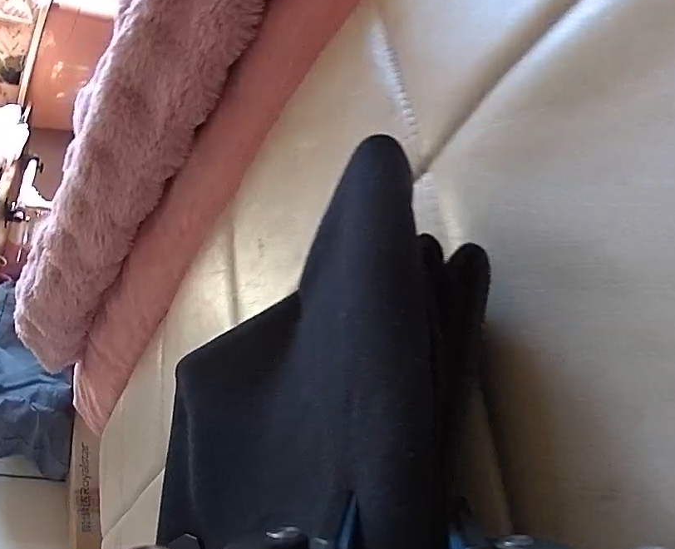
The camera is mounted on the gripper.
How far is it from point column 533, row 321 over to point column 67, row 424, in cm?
148.7
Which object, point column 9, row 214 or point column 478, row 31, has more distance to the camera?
point column 9, row 214
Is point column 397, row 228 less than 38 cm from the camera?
Yes.
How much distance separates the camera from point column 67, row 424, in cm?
143.1
